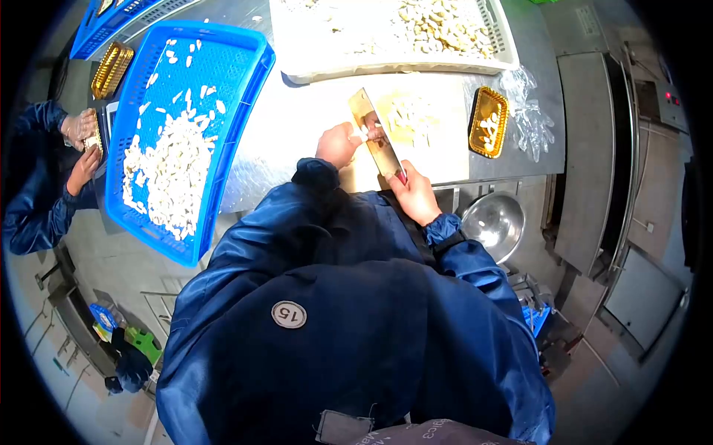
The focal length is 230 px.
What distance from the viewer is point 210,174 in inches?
16.31

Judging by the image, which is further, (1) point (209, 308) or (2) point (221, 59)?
(2) point (221, 59)

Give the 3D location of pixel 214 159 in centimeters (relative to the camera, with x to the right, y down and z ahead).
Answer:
(-28.2, -11.5, 40.5)

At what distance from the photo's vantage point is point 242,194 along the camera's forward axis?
1.765 ft

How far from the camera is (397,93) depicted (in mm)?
467

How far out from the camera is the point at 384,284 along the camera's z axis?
0.21 metres

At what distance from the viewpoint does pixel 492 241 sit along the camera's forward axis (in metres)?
0.89

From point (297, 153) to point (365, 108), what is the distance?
0.628 feet

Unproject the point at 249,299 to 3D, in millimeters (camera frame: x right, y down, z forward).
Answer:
(-91, 76, 182)

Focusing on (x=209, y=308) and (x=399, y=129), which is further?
(x=399, y=129)

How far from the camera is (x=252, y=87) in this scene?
0.42m

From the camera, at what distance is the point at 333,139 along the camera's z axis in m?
0.42

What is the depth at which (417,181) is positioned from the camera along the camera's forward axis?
16.28 inches

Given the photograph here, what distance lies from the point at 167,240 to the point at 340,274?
576 millimetres

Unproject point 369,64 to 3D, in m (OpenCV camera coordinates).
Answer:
(0.043, -0.340, 0.436)

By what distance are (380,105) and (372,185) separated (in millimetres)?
194

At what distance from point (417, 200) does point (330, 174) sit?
0.17 m

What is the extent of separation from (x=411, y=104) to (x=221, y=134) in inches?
16.59

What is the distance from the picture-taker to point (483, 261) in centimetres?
33.5

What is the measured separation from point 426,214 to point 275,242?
0.27 metres
